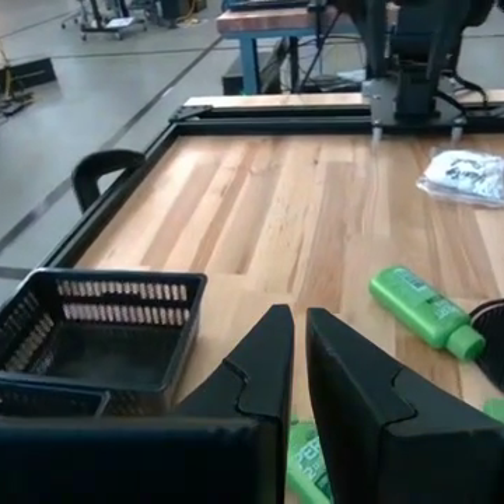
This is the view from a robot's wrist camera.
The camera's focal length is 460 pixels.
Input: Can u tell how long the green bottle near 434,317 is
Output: 0.10 m
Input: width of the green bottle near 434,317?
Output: 0.03 m
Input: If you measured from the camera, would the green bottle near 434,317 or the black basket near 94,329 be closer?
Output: the green bottle
